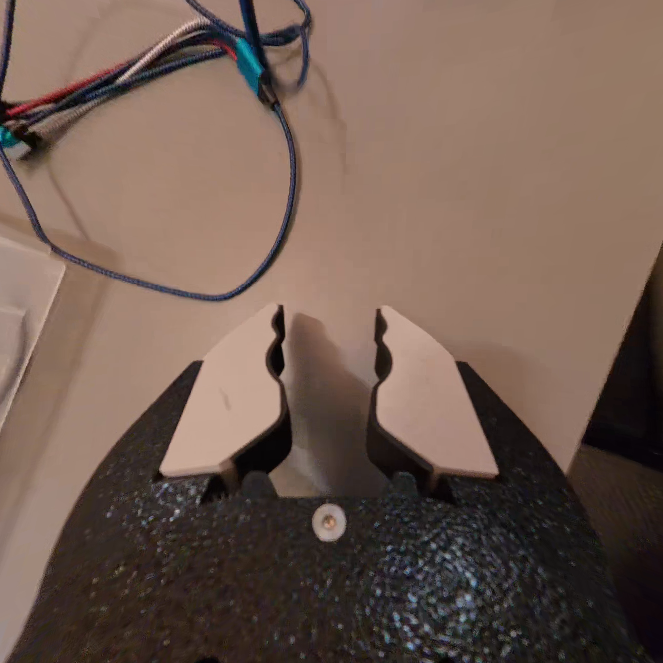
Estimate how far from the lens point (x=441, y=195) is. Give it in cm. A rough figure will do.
16 centimetres
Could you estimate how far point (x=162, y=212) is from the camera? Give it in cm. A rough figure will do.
17 centimetres
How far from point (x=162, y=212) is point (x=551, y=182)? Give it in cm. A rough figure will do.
23 centimetres
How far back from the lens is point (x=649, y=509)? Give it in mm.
153 millimetres
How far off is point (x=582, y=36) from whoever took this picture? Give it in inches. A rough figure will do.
6 inches
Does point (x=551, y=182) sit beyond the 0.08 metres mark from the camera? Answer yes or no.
Yes
